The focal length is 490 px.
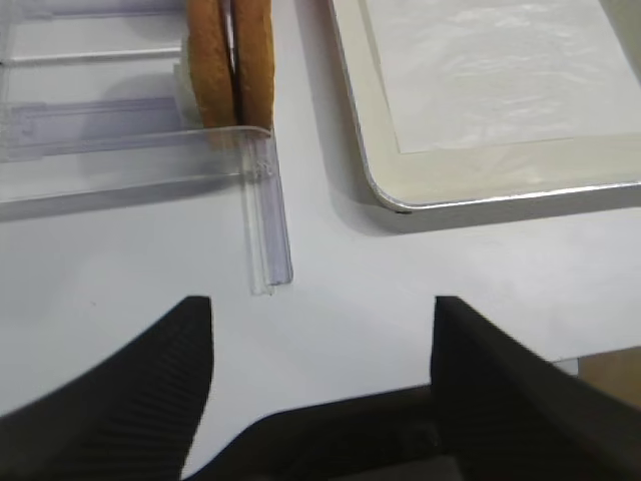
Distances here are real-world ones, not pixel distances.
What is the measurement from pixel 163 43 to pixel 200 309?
30.6cm

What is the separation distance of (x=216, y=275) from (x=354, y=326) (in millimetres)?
88

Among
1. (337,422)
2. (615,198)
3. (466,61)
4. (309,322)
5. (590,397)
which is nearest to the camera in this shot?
(590,397)

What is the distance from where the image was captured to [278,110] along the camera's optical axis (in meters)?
0.347

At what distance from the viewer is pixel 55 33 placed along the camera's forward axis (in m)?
0.354

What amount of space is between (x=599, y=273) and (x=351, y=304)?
0.541 feet

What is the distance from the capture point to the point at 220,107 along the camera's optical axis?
0.259 m

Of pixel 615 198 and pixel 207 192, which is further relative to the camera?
pixel 615 198

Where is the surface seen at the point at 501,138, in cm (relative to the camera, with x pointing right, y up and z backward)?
(12.9, 5.7, -35.4)

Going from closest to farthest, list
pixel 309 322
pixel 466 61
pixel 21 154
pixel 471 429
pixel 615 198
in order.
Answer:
1. pixel 471 429
2. pixel 309 322
3. pixel 21 154
4. pixel 615 198
5. pixel 466 61

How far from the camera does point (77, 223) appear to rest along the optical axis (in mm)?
299

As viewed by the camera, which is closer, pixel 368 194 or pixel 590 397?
pixel 590 397

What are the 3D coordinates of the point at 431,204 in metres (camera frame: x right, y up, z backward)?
(0.068, 0.008, -0.306)

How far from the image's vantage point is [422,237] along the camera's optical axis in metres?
0.319

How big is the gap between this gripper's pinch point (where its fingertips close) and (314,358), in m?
0.170

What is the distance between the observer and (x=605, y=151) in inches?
14.08

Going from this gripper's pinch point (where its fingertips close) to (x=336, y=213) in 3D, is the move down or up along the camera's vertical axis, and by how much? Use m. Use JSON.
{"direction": "up", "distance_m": 0.030}

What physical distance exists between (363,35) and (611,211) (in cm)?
21.9

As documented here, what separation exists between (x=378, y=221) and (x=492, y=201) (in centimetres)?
7.6

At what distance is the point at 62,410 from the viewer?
2.72 inches

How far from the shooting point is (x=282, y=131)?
1.117 feet

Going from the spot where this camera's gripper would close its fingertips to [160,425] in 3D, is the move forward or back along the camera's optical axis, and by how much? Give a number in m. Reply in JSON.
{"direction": "back", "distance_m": 0.035}

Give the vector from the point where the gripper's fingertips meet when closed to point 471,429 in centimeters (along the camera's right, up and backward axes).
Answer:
(2.8, -1.3, 2.6)

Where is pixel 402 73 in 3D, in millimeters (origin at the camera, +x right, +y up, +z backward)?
(60, 108, -368)

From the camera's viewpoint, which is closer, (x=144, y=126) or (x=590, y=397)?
(x=590, y=397)

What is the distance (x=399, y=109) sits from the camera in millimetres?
354
